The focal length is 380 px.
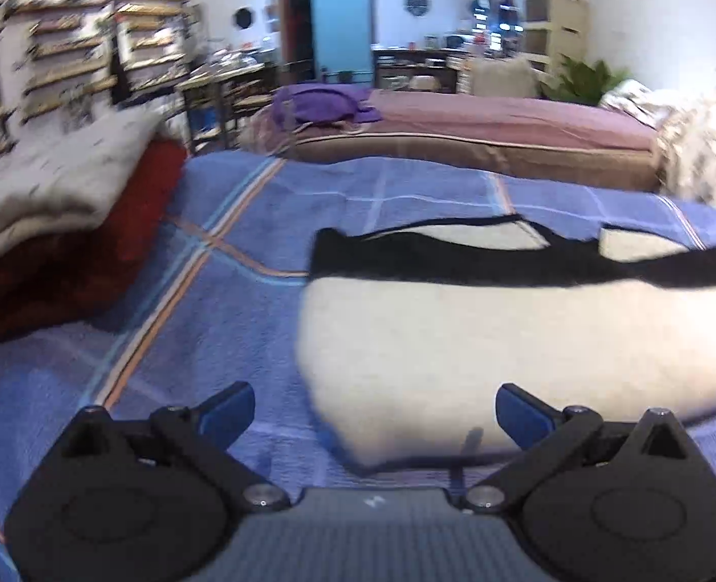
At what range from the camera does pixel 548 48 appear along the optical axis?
70.20 inches

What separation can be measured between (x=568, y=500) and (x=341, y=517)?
4.0 centimetres

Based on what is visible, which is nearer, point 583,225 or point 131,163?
point 131,163

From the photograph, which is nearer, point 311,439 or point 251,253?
point 311,439

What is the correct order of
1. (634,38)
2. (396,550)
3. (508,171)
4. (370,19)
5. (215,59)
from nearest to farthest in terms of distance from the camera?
(396,550)
(508,171)
(634,38)
(215,59)
(370,19)

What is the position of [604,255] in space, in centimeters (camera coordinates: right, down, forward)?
(24.5, -3.6, 31.4)

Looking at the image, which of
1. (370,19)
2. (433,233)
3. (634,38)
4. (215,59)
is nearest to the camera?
(433,233)

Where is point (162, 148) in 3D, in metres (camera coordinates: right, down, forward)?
(-0.184, -0.134, 0.300)

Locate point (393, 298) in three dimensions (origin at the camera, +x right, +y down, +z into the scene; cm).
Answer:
(2.3, 0.5, 24.3)

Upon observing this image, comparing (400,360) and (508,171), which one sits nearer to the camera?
(400,360)

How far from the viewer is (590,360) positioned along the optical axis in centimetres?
20.1

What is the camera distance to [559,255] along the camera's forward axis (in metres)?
0.304

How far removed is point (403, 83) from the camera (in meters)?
3.804

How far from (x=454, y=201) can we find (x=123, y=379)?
38.0 centimetres

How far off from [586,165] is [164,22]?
4.419 meters

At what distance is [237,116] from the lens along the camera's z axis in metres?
2.930

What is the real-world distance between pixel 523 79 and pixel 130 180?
7.365 ft

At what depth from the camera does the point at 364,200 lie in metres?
0.429

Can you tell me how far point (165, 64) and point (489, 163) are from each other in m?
4.018

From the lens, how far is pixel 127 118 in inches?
8.92

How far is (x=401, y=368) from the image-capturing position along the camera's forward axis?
0.203m

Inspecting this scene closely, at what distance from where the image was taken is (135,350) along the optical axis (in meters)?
0.226

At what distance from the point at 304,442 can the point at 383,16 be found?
15.977ft
